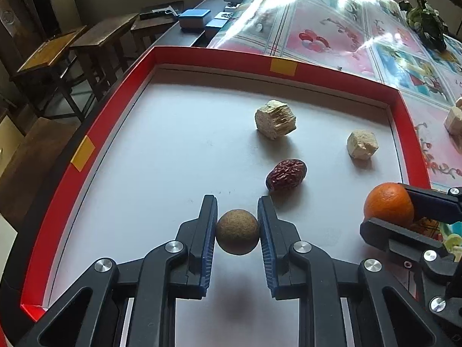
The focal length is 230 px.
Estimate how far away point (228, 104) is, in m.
0.208
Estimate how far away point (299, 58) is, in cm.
26.9
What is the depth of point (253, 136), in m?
0.187
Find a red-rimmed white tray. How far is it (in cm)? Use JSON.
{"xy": [174, 135], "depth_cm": 18.6}
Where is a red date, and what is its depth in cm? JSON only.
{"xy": [288, 173], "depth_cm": 14.9}
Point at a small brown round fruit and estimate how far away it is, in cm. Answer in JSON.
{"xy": [238, 235], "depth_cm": 10.2}
